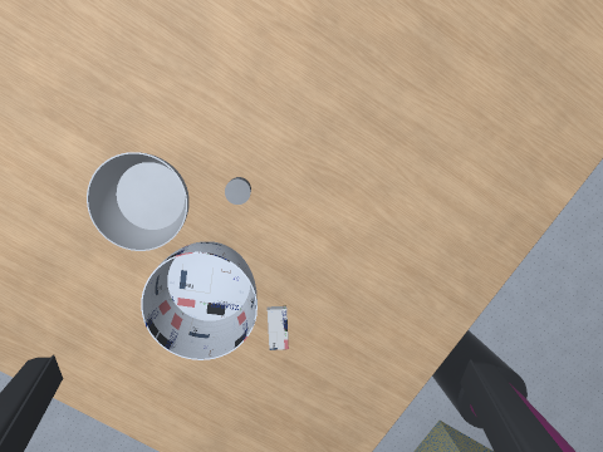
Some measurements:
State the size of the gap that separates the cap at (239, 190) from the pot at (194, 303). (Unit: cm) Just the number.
4.8
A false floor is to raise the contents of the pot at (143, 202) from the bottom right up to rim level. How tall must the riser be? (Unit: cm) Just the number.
5.0
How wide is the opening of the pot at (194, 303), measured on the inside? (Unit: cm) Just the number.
11.7
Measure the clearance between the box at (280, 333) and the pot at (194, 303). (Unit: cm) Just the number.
2.4
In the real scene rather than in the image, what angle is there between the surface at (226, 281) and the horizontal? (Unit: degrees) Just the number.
0
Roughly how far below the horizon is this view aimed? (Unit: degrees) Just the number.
77
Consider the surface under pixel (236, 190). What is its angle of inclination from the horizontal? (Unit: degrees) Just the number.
0
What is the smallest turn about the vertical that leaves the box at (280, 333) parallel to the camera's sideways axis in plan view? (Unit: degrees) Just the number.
88
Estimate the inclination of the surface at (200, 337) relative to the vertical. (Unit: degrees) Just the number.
7
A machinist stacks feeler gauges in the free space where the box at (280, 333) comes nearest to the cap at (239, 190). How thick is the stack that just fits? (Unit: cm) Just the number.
13.6
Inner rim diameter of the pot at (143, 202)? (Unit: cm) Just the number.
10.0
